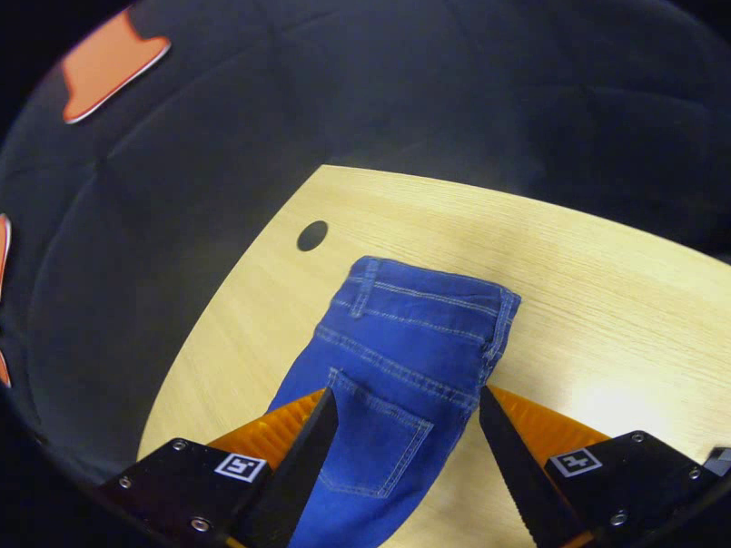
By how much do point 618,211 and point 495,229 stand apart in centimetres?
40.3

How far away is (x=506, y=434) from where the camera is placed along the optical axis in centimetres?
9.0

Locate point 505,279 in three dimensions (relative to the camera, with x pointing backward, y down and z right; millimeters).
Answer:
(-238, 6, 124)

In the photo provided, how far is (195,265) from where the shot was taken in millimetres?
404

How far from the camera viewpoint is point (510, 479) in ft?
0.237

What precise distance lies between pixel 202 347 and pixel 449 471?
15.43 inches

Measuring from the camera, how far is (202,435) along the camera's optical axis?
12.04 inches

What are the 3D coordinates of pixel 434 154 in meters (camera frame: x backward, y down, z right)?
(-0.452, -0.235, 0.114)

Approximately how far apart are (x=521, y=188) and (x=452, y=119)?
7.86 inches

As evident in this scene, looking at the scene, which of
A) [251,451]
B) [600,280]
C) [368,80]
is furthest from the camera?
[368,80]

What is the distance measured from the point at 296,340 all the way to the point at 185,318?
0.831ft

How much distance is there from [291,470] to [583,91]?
0.549 meters

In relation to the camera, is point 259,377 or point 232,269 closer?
point 259,377

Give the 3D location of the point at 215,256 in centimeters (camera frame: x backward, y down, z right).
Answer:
(-42.7, -3.2, -24.5)

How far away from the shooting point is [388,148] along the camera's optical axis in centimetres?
48.6

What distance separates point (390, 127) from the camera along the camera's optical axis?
44.6 centimetres

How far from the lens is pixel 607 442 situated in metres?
0.053

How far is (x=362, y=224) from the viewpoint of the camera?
36.3 cm

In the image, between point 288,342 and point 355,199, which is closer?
point 288,342

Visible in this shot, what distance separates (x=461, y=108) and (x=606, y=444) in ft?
1.591

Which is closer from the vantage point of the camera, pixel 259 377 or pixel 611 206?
pixel 259 377

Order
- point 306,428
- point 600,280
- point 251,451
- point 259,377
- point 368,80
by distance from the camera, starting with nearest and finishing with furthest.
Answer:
point 251,451
point 306,428
point 600,280
point 259,377
point 368,80

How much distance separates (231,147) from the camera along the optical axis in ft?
1.185
